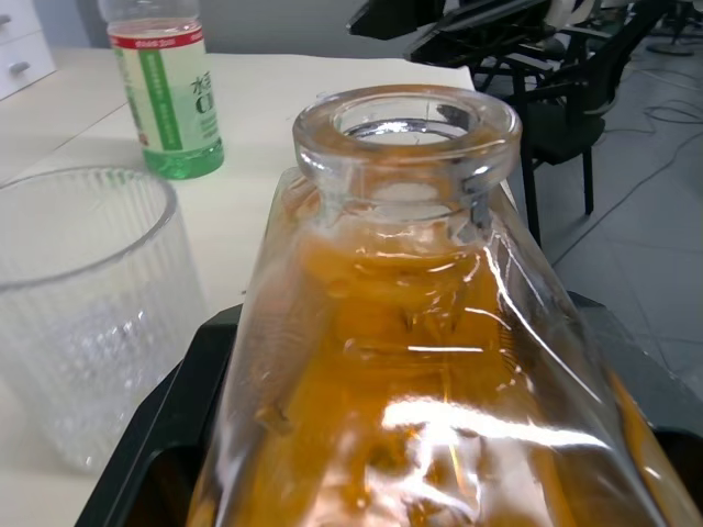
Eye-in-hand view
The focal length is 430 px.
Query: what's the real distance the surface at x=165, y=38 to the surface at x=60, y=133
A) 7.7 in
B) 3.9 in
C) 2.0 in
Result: A
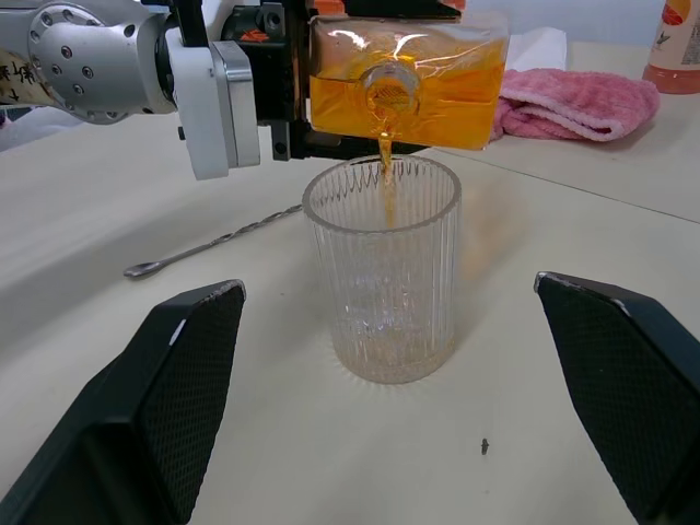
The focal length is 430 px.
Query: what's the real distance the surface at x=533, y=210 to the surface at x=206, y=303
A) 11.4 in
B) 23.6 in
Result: A
